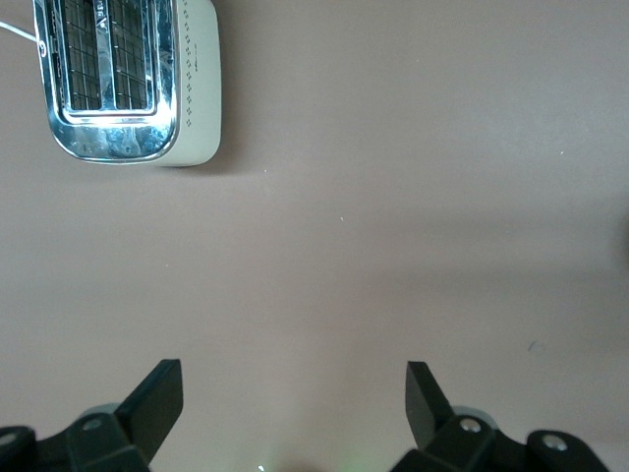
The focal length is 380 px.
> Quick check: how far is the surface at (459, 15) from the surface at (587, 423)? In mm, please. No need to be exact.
675 millimetres
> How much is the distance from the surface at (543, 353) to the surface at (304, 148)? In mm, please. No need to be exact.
503 millimetres
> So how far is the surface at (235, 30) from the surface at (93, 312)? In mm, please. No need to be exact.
510 millimetres
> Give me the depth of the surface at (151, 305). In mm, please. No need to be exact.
635 millimetres
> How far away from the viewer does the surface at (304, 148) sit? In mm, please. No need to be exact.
579 millimetres
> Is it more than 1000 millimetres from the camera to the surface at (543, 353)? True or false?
false
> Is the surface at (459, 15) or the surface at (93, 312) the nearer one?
the surface at (459, 15)
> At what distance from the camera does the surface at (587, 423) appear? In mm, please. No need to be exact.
625 millimetres
